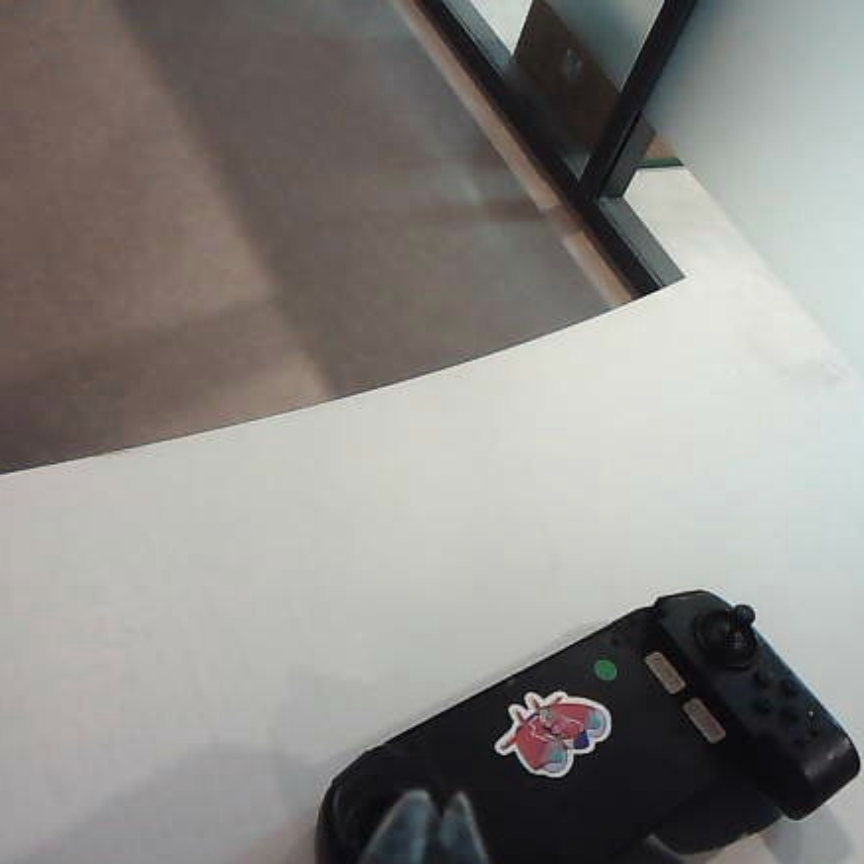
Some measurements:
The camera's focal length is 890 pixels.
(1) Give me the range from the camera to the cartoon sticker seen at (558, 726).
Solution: About 14.5 in.
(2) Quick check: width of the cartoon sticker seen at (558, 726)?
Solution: About 1.4 in.
